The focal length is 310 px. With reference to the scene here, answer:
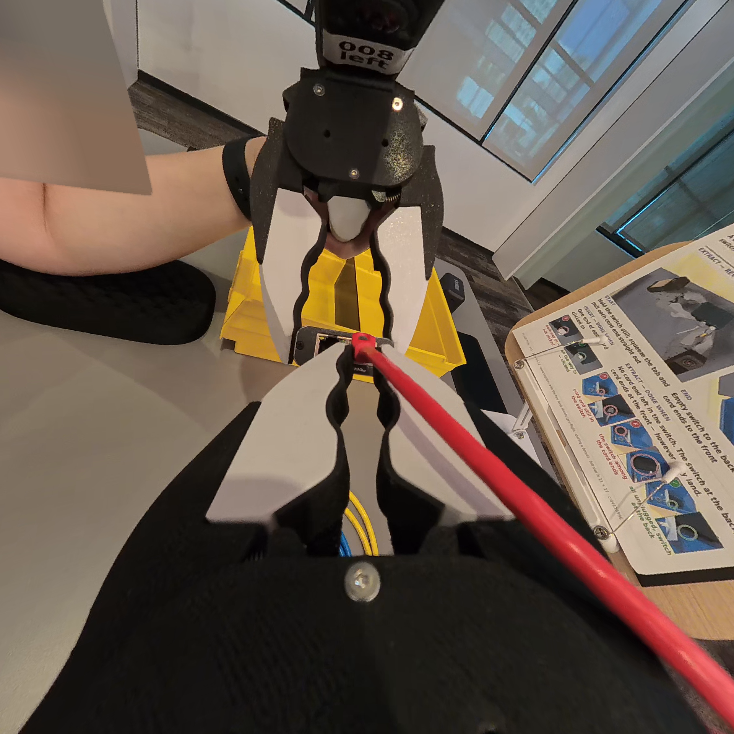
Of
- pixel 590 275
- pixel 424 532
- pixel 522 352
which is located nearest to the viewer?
pixel 424 532

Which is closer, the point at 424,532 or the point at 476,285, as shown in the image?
the point at 424,532

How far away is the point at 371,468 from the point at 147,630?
33.5 cm

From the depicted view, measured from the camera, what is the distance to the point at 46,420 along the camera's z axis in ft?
0.823

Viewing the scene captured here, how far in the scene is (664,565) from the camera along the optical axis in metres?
0.257

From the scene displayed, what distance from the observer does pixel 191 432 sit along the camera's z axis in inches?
11.70

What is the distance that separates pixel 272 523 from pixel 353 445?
316 millimetres

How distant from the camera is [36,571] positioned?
0.204 metres

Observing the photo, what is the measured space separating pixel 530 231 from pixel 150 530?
374.9 cm

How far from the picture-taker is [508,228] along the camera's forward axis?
3.250 metres

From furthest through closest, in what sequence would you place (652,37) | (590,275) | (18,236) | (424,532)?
(590,275)
(652,37)
(18,236)
(424,532)

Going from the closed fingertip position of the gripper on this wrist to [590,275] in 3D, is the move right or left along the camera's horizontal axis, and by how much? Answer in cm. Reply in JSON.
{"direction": "right", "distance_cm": 281.6}

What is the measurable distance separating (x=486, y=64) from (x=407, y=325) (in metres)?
3.126

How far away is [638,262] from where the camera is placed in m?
0.361

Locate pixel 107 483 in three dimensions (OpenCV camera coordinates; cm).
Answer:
(-20.7, 9.3, 24.6)

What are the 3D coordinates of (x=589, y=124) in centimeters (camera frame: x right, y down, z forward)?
(184.8, -202.0, 256.0)

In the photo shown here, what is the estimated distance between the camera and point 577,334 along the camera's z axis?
0.373 meters

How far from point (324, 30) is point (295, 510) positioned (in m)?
0.176

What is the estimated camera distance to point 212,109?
7.188 ft

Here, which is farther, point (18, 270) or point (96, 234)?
point (18, 270)

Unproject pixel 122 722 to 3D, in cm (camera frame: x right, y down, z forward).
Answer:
(-3.0, 4.3, 3.7)

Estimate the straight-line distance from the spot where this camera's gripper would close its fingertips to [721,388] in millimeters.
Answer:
347

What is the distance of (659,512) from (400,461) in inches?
13.17

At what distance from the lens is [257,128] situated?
90.98 inches

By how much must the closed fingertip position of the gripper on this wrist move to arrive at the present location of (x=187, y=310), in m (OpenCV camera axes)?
(-0.203, -0.057, 0.205)

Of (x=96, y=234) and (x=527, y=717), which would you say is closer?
(x=527, y=717)

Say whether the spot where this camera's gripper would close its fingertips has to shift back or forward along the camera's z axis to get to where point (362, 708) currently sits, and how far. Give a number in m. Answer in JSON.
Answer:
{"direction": "back", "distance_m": 0.107}
